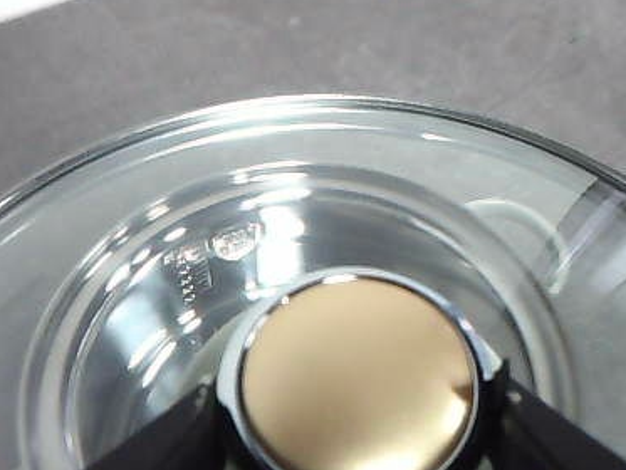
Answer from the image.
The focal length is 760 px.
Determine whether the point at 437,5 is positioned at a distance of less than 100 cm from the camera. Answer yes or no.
Yes.
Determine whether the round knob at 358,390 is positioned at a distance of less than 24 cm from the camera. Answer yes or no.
Yes.
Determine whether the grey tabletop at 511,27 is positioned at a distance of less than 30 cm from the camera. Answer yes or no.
No.
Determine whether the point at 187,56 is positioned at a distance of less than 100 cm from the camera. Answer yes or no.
Yes.
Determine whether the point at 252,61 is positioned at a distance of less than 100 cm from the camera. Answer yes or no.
Yes.
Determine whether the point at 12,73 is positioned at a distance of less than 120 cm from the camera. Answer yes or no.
Yes.
